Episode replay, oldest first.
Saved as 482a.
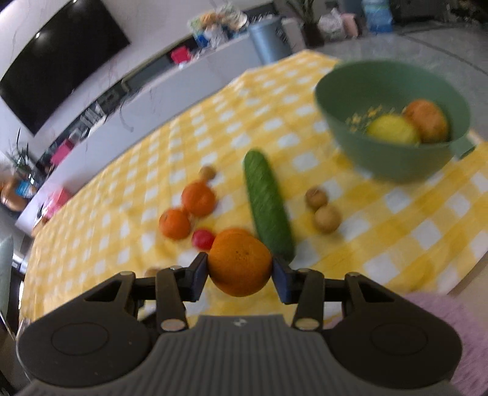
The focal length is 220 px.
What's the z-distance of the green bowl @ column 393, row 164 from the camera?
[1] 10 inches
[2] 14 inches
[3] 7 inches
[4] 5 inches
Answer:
[3] 7 inches
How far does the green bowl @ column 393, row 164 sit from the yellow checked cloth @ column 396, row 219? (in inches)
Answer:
2 inches
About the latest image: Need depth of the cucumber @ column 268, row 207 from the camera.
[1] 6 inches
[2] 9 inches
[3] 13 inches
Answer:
[2] 9 inches
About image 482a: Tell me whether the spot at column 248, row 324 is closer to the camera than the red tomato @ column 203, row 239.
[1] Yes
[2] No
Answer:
[1] Yes
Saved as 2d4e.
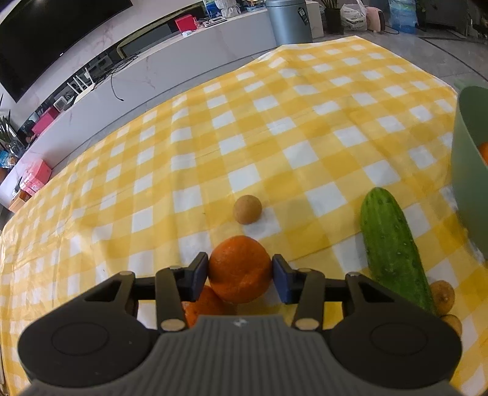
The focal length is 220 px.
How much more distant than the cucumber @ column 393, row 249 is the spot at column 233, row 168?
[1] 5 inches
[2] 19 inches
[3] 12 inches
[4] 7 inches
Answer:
[1] 5 inches
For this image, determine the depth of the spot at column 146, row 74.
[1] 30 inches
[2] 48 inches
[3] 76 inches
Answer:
[2] 48 inches
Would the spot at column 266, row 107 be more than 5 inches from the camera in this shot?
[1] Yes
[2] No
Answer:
[1] Yes
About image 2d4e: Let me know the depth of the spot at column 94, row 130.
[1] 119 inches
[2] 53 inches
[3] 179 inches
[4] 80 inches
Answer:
[2] 53 inches
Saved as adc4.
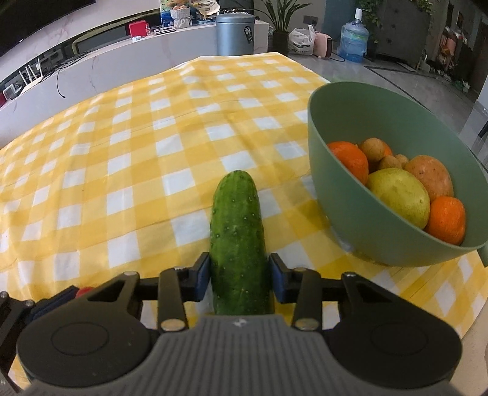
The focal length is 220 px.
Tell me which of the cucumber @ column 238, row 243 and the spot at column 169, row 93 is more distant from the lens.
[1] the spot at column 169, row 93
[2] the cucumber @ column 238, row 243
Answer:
[1] the spot at column 169, row 93
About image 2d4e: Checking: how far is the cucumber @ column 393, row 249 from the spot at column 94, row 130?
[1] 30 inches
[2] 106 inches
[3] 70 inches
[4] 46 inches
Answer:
[3] 70 inches
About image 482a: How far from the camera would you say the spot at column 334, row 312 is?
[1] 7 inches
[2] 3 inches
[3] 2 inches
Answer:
[1] 7 inches
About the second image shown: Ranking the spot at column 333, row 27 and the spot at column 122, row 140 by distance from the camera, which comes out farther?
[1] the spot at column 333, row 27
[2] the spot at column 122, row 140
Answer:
[1] the spot at column 333, row 27
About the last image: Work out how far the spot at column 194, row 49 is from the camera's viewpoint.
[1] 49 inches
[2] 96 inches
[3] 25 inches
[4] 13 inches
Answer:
[1] 49 inches
